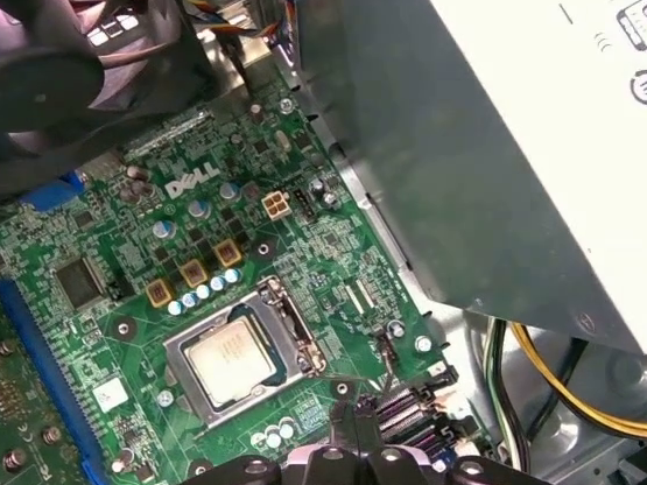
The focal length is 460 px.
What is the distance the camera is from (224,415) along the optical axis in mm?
211

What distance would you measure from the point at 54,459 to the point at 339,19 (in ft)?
0.644

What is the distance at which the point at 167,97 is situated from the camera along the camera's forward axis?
16.4 centimetres

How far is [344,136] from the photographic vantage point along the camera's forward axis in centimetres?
21.3

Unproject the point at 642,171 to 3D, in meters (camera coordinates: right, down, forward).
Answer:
(0.057, -0.013, 0.082)

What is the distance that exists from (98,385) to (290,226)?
11.6 cm

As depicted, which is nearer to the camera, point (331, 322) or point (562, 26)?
point (562, 26)

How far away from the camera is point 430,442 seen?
20.9cm

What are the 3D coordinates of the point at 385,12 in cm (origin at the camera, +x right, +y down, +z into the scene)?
(1.4, -5.3, 10.4)

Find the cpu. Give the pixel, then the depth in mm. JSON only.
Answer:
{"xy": [229, 363], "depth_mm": 210}

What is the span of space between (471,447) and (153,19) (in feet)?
0.699

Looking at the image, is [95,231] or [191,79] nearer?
[191,79]

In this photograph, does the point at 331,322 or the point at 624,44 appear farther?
the point at 331,322

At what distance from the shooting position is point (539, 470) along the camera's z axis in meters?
0.227

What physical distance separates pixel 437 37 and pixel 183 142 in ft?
0.532

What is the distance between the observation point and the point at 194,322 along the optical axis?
0.711 feet

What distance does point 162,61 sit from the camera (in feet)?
0.505

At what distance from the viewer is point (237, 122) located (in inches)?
8.84
